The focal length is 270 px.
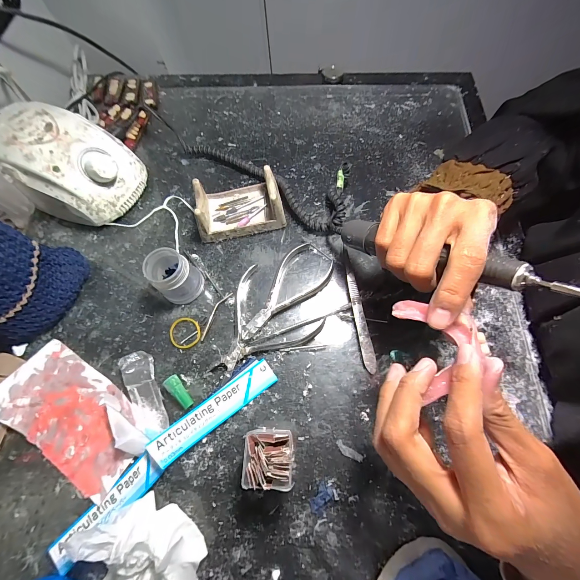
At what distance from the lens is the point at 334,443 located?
0.767 ft

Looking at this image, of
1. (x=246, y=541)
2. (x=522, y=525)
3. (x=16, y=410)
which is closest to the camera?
(x=522, y=525)

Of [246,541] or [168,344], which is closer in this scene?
[246,541]

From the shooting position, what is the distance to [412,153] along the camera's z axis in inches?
13.90

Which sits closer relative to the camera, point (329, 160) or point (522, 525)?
point (522, 525)

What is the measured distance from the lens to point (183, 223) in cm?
32.6

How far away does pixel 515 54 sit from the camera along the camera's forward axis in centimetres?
67.3

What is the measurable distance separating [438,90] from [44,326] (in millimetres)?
585

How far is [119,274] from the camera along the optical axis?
0.996 feet

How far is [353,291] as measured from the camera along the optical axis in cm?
27.6

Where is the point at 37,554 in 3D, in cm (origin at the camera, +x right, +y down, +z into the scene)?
(-20.1, 21.0, 21.2)

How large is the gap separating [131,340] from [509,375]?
0.369 m

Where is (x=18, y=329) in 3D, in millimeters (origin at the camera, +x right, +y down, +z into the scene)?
(-257, 37, 253)

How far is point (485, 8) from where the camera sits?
61.5cm

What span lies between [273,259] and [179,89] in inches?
13.70

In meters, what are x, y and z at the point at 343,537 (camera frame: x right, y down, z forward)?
(0.042, 0.193, 0.209)

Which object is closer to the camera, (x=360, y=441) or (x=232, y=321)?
(x=360, y=441)

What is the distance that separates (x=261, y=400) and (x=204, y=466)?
0.071 m

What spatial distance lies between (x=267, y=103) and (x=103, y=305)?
1.179ft

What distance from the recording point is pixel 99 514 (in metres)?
0.219

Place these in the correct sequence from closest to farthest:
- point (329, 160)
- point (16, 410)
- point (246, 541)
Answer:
point (246, 541)
point (16, 410)
point (329, 160)

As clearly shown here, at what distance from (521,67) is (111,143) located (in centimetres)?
95.0

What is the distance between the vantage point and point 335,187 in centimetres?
31.7
